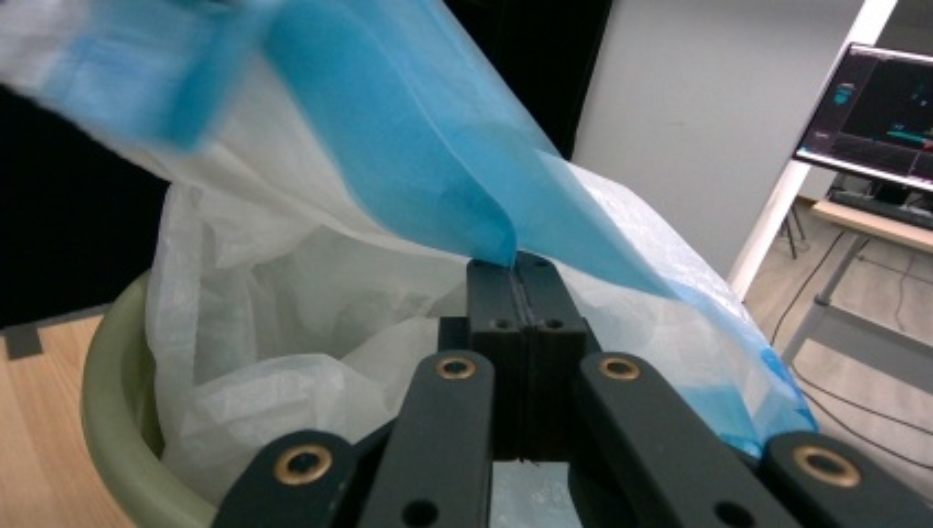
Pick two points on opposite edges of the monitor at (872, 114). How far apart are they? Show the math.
Real size ≈ 36.5 cm
Endpoints: (862, 176), (884, 48)
Apparent size = √((884 − 862)² + (176 − 48)²) = 130 px
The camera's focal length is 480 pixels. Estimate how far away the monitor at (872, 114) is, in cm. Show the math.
Depth = focal length × real size ÷ apparent size = 480 × 36.5 ÷ 130 = 134.8 cm
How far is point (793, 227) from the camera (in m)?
4.125
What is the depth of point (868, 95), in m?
1.419
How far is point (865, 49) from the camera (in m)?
1.401
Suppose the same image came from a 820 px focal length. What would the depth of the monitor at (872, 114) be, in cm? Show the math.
Depth = focal length × real size ÷ apparent size = 820 × 36.5 ÷ 130 = 230.2 cm
